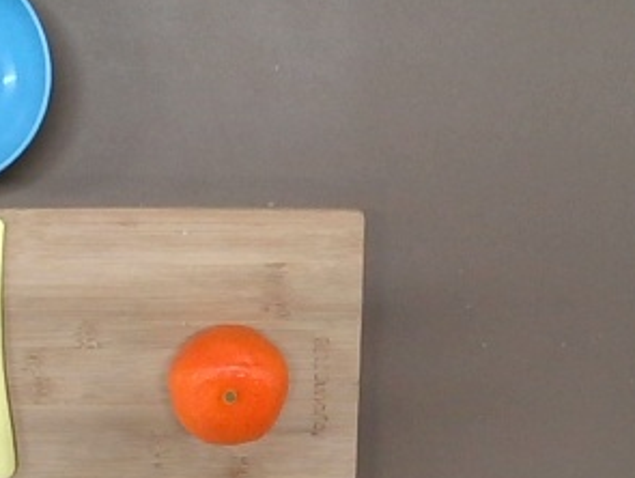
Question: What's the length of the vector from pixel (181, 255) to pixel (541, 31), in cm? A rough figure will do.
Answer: 27 centimetres

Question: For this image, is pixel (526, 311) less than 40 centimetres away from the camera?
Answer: Nope

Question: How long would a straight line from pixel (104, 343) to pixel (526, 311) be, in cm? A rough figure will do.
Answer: 28 centimetres

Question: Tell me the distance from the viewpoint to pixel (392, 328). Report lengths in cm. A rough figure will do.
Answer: 56 centimetres

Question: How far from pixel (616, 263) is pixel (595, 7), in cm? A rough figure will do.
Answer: 17 centimetres

